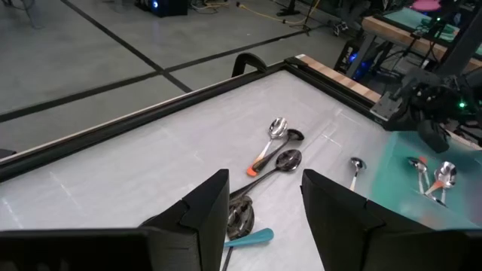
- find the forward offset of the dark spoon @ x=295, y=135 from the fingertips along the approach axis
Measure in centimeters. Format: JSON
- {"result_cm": 38.8}
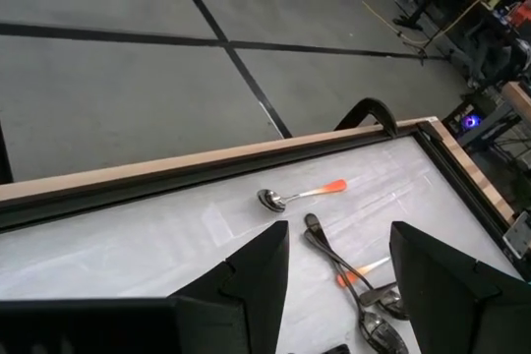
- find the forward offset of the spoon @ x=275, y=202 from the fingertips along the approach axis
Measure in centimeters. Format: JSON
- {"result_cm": 26.2}
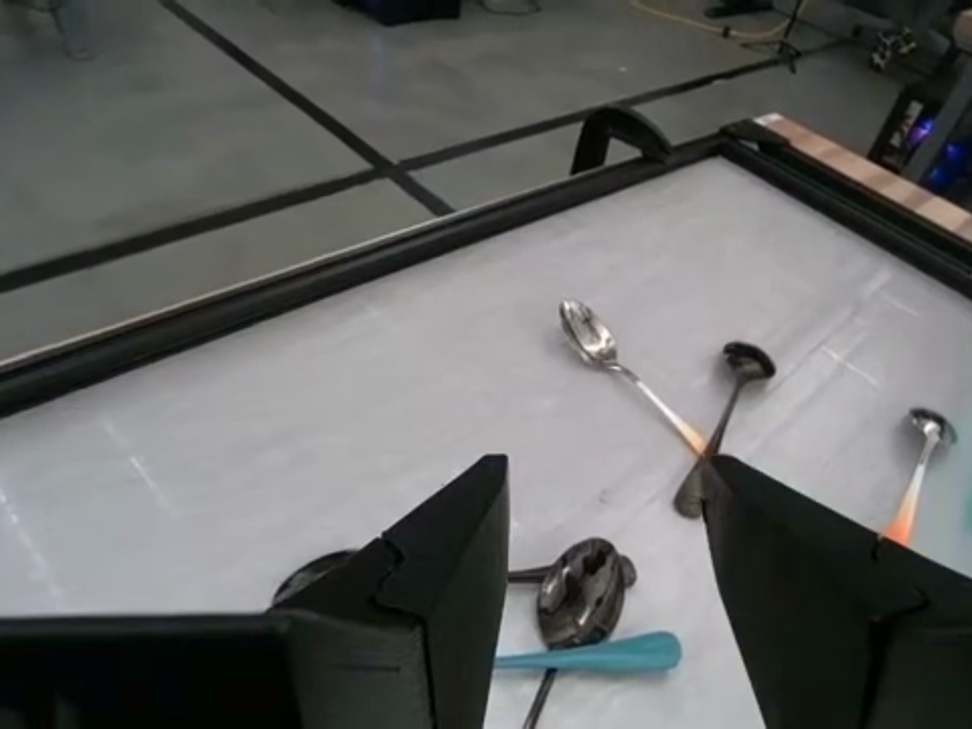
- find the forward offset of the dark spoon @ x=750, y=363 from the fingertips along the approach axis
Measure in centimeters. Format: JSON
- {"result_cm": 33.7}
